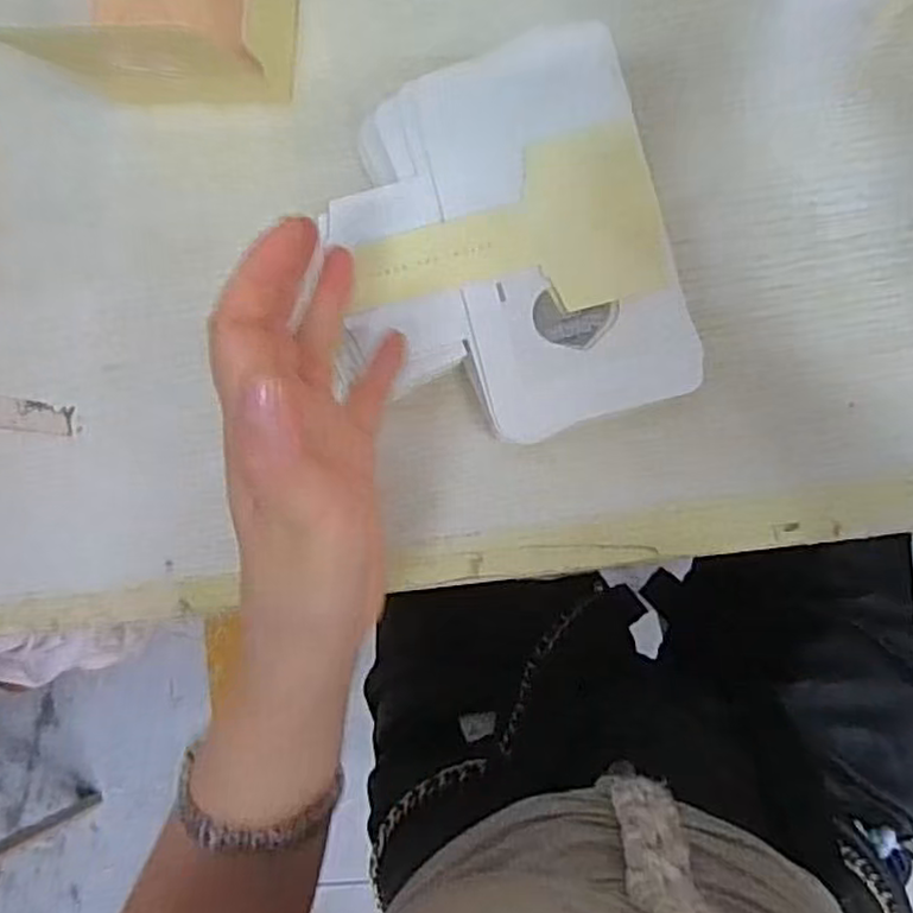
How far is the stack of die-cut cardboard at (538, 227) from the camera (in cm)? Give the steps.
Opposite edges: (440, 68), (549, 439)
True span: about 18.3 cm
Span in the image = sqrt((549 - 440)^2 + (439 - 68)^2) = 387 px
Focal length: about 790 px
Depth = focal length * true span / span in the image = 790 * 18.3 / 387 = 37.4 cm
